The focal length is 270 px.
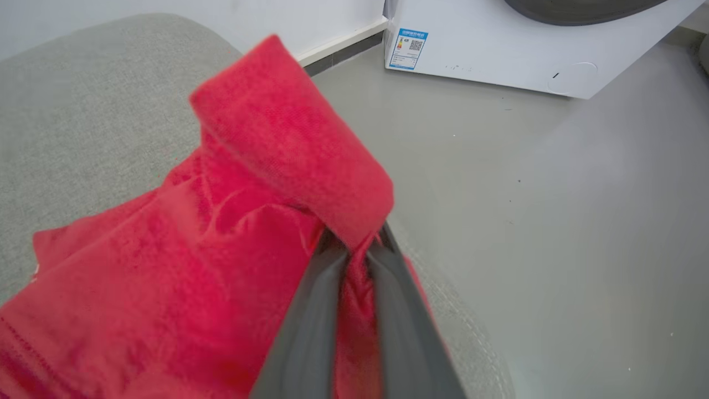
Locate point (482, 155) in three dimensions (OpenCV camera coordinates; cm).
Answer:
(28.9, -9.4, 59.9)

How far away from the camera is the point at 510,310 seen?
467 mm

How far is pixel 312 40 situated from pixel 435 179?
1.369 feet

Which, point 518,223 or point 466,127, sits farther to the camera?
point 466,127

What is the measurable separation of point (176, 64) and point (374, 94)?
0.509 m

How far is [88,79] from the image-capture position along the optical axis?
212mm

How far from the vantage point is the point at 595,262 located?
517 mm

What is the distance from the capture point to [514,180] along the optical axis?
582 mm

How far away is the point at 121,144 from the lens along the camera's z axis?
0.186m

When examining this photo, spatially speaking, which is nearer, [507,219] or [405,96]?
[507,219]

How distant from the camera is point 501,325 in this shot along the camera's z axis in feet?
1.494

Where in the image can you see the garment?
(232, 221)

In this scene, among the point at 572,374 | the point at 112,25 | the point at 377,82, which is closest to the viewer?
the point at 112,25

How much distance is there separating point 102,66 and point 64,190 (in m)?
0.128

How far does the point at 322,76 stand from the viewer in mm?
709

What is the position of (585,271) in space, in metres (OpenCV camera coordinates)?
(0.451, 0.145, 0.508)

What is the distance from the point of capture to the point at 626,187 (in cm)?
60.3

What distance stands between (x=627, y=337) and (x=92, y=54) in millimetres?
863
